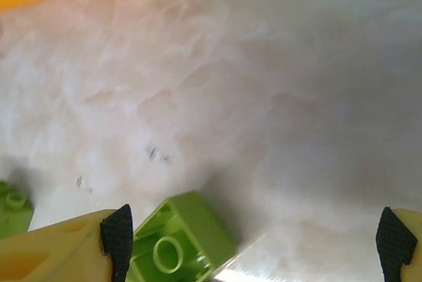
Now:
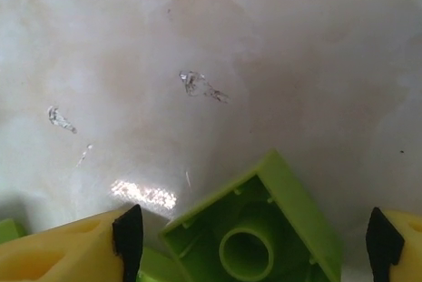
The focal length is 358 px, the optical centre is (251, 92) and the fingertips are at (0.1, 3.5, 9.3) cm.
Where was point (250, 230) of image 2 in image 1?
[167, 237]
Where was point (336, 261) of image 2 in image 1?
[221, 257]
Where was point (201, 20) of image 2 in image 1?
[155, 114]
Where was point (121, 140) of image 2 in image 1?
[116, 193]
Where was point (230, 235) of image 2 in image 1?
[159, 242]
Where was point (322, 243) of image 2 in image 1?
[211, 244]
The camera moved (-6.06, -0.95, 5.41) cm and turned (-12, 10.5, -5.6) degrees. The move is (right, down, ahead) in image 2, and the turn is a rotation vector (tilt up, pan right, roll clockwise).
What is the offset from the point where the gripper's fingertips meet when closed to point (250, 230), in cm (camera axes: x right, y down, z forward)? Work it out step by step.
Match in image 1: (167, 237)
Lens distortion: small
With the camera's turn undone = (167, 237) rotated by (12, -10.5, 5.6) degrees = (91, 150)
Shift in x = 91 - 250 = -159 px
Pixels from centre = 91 - 251 = -160 px
Depth = (focal length * move right - pixels from centre * move ahead) / shift = (358 * (-6.06) - (-160) * 5.41) / (-159) = (-2169.48 - (-865.6)) / (-159) = -1303.88 / (-159) = 8.2 cm
Right of the camera = (x - centre x) * depth / focal length = (250 - 251) * 8.2 / 358 = 0.0 cm
Down from the camera = (y - centre y) * depth / focal length = (230 - 92) * 8.2 / 358 = 3.2 cm
Offset = (right, down, depth) - fingertips = (0.0, 3.2, 8.2) - (0.1, 3.5, 9.3) = (-0.1, -0.3, -1.1) cm
Between the fingers? yes
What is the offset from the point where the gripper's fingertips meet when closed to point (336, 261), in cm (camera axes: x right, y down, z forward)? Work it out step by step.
Match in image 1: (221, 257)
Lens distortion: small
With the camera's turn undone = (221, 257) rotated by (12, -10.5, 5.6) degrees = (145, 170)
Shift in x = 145 - 336 = -191 px
Pixels from centre = 145 - 251 = -106 px
Depth = (focal length * move right - pixels from centre * move ahead) / shift = (358 * (-6.06) - (-106) * 5.41) / (-191) = (-2169.48 - (-573.46)) / (-191) = -1596.02 / (-191) = 8.4 cm
Right of the camera = (x - centre x) * depth / focal length = (336 - 251) * 8.4 / 358 = 2.0 cm
Down from the camera = (y - centre y) * depth / focal length = (261 - 92) * 8.4 / 358 = 4.0 cm
Offset = (right, down, depth) - fingertips = (2.0, 4.0, 8.4) - (0.1, 3.5, 9.3) = (1.9, 0.5, -0.9) cm
Between the fingers? yes
